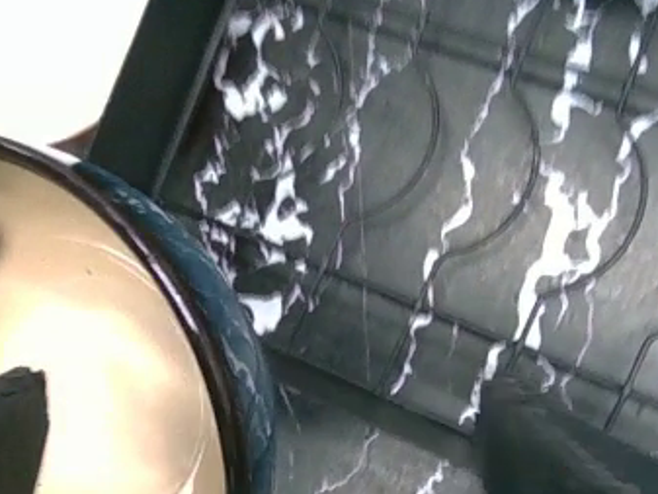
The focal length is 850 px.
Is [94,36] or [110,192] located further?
[94,36]

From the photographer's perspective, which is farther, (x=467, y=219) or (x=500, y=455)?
(x=467, y=219)

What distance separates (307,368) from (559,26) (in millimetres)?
152

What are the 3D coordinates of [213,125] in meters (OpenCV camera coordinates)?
(-0.045, -0.047, 0.332)

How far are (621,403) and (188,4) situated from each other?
19.7cm

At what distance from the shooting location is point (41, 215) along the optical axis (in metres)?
0.172

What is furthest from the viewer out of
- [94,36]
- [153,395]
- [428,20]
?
[428,20]

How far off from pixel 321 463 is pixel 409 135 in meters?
0.125

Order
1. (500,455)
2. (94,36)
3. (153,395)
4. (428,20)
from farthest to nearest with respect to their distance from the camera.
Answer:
(428,20), (94,36), (153,395), (500,455)

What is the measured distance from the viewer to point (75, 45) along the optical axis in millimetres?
289

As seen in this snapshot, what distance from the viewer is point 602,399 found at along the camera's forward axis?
0.955 feet

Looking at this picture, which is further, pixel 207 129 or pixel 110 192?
pixel 207 129

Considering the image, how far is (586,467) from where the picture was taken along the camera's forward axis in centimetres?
9.6

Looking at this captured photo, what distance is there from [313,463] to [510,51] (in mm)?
166

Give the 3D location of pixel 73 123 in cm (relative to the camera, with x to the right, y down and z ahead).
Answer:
(-8.6, -4.1, 28.4)

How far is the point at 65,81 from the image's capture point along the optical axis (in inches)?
11.35

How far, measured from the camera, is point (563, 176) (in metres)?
0.299

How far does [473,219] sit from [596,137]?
0.050 meters

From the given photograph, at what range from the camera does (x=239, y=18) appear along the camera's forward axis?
333 millimetres

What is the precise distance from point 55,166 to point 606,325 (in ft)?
0.684

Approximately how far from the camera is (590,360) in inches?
11.53

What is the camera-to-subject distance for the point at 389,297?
12.23 inches

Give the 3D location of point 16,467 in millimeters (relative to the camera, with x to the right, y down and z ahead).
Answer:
(-49, 34, 129)
